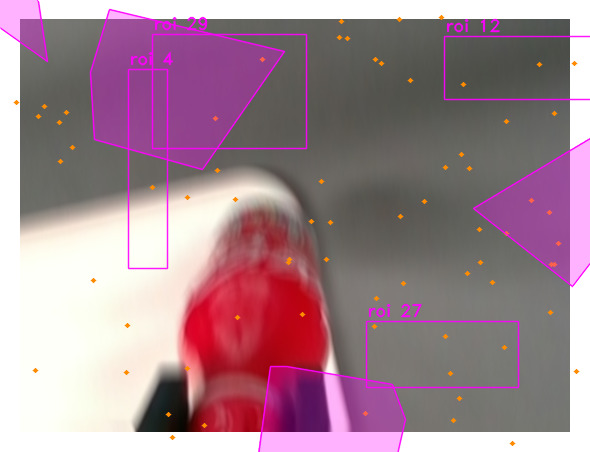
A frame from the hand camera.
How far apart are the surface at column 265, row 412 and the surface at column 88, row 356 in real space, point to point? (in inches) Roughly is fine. 12 inches.
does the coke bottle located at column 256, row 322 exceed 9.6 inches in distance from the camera No.
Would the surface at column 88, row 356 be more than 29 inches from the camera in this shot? No.
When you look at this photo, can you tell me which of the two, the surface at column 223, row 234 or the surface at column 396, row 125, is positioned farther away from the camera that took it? The surface at column 396, row 125.
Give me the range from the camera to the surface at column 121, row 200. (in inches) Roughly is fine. 15 inches.
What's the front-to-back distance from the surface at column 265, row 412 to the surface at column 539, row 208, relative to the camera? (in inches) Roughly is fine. 10 inches.
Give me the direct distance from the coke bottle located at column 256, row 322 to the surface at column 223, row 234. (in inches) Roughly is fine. 3 inches.
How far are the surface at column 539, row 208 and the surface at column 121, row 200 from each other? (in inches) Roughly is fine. 10 inches.
